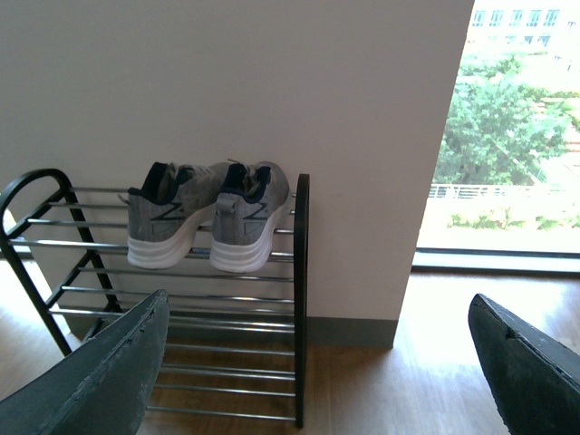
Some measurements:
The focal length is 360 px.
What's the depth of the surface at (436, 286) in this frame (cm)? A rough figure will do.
Roughly 111 cm.

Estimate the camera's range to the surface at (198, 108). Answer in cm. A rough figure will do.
Roughly 54 cm from the viewpoint.

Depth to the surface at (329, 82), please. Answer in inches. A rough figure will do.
Depth: 20 in.

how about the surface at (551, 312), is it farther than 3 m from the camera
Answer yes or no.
No.

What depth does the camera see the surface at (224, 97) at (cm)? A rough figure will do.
That's 53 cm.

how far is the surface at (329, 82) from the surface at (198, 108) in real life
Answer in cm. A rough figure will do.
About 20 cm.

